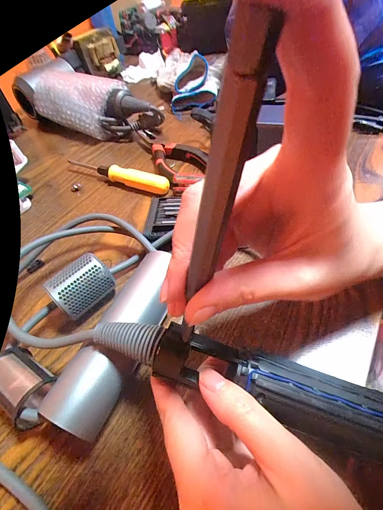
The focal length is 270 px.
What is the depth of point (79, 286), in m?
0.21
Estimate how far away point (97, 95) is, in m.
0.42
